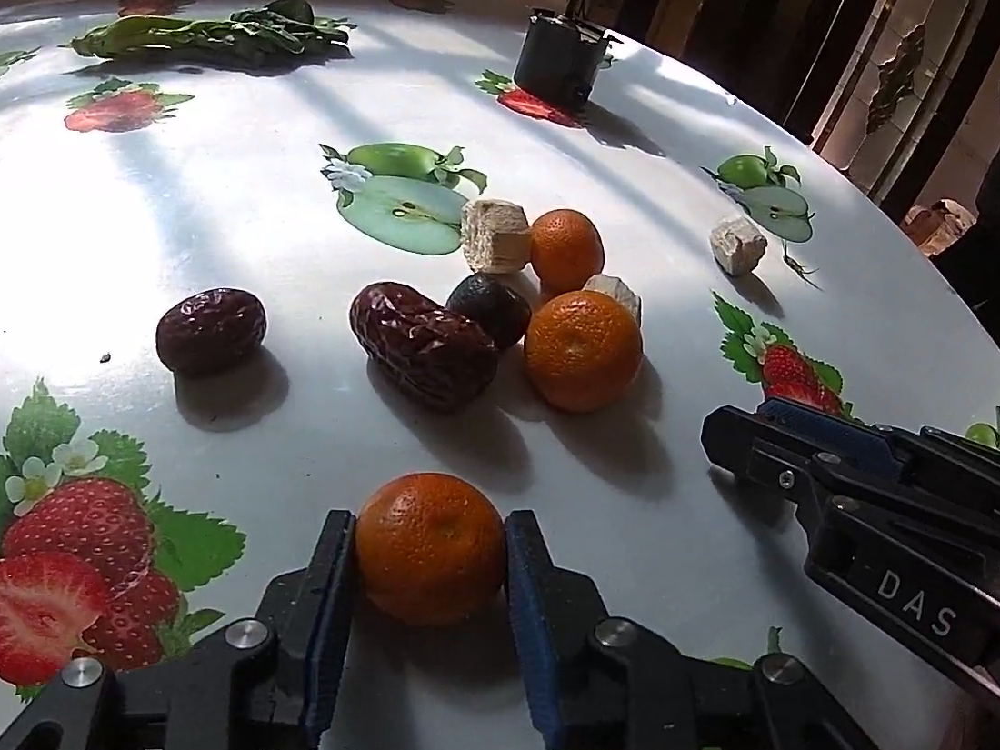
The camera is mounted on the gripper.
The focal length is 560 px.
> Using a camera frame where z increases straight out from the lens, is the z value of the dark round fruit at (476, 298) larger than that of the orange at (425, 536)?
yes
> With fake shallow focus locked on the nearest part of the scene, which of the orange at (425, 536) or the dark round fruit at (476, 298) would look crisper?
the orange
